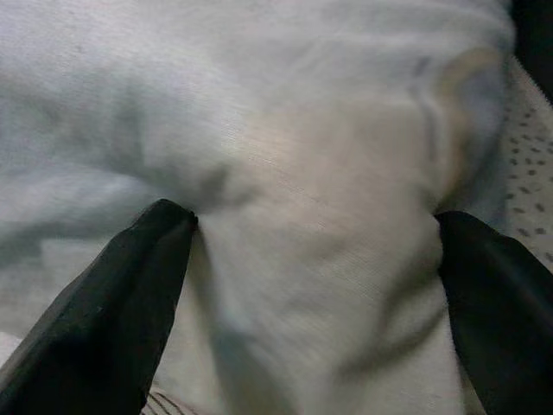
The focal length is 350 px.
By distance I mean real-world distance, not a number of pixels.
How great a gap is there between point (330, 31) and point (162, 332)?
0.264ft

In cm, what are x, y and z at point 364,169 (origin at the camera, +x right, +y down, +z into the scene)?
(1.8, -0.7, 7.2)

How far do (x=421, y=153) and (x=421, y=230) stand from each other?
0.019 m

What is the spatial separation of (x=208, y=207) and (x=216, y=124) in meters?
0.019

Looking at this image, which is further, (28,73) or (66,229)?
(66,229)

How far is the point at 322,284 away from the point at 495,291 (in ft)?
0.113

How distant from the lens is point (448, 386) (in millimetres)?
77

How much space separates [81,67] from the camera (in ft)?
0.269

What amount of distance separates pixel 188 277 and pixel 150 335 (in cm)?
2.4

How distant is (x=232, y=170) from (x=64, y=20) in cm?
5.6

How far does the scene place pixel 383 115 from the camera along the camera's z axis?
8.5cm

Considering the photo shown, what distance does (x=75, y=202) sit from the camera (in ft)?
0.346

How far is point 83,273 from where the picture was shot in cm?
6.6

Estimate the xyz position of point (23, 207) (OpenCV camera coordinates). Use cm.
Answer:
(-7.6, 0.1, 10.6)

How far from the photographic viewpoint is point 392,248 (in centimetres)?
7.5

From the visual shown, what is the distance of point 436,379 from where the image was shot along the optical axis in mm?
77

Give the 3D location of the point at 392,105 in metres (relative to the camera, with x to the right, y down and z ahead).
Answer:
(0.028, -0.024, 0.086)

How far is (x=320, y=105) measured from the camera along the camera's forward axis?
3.09 inches

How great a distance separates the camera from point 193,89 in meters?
0.075

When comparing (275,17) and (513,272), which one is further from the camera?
(275,17)

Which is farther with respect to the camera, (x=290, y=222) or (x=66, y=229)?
(x=66, y=229)
